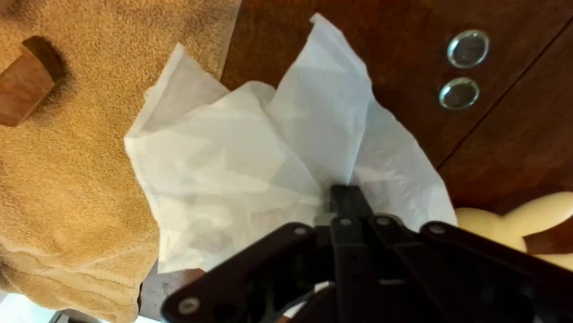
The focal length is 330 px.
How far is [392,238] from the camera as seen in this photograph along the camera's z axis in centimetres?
11.5

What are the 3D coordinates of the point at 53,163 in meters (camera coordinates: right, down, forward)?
(-0.188, 0.000, 0.264)

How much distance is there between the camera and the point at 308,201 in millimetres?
176

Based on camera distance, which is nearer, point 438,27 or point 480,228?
point 438,27

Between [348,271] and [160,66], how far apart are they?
0.164 meters

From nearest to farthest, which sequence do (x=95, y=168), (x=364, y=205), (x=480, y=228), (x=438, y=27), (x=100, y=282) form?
(x=364, y=205) < (x=438, y=27) < (x=480, y=228) < (x=95, y=168) < (x=100, y=282)

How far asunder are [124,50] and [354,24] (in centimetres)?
13.1

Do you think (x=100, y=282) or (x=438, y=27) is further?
(x=100, y=282)

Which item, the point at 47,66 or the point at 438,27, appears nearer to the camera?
the point at 438,27

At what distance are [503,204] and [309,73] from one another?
0.173 metres

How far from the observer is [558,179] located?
211mm

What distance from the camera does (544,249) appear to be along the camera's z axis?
252mm

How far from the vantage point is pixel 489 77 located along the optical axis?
17.6cm

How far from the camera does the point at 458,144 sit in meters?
0.206

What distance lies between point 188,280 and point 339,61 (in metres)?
0.316

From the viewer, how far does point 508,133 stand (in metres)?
0.196

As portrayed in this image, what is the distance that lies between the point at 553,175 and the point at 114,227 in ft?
1.148

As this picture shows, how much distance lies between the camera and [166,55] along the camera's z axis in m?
0.191

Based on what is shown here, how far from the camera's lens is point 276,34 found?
17.8 cm

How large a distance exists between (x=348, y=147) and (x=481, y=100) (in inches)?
3.34

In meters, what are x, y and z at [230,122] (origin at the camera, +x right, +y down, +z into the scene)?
(-0.031, -0.022, 0.180)

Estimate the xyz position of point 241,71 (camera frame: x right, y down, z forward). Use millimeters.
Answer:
(-28, -55, 195)

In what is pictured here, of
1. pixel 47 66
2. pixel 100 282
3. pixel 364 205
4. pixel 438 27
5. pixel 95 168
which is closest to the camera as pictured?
pixel 364 205
